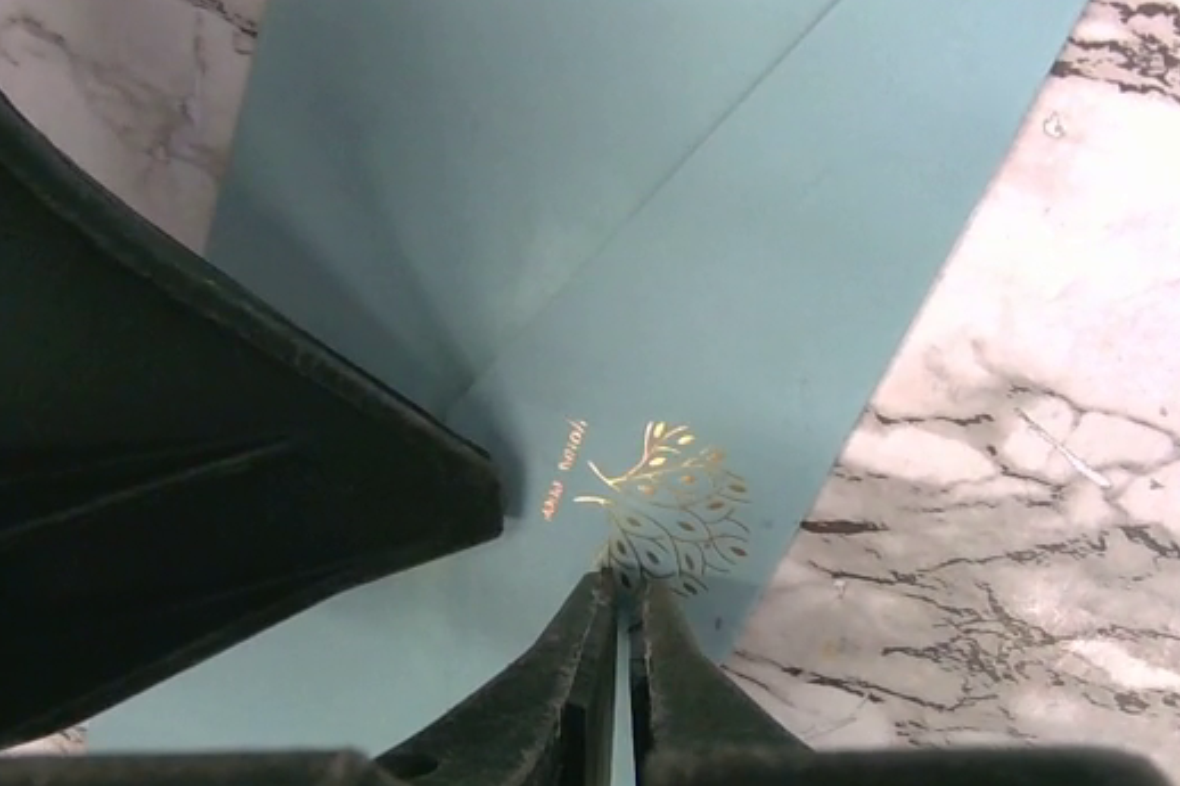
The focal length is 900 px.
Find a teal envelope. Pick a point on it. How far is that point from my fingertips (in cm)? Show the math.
Where the fingertips would meet: pixel (625, 599), depth ≈ 14.9 cm
Teal envelope: pixel (620, 192), depth ≈ 13.5 cm
Forward = object depth - fingertip depth = 13.5 - 14.9 = -1.4 cm
Right of the fingertips ≈ 0.0 cm
Down from the fingertips ≈ -6.3 cm
Distance = √(forward² + right² + down²) = √((-1.4)² + 0.0² + (-6.3)²) = 6.5 cm
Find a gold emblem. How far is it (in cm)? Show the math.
Pixel: (677, 504)
Opposite edges: (605, 553), (731, 471)
Size in pixels = √((731 - 605)² + (553 - 471)²) = 150 px
Real size ≈ 2.6 cm
Distance from the camera = focal length × real size / size in pixels = 900 × 2.6 / 150 = 15.6 cm
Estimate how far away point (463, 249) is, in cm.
14.3
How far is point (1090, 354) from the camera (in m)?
0.129
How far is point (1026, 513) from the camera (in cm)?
13.7
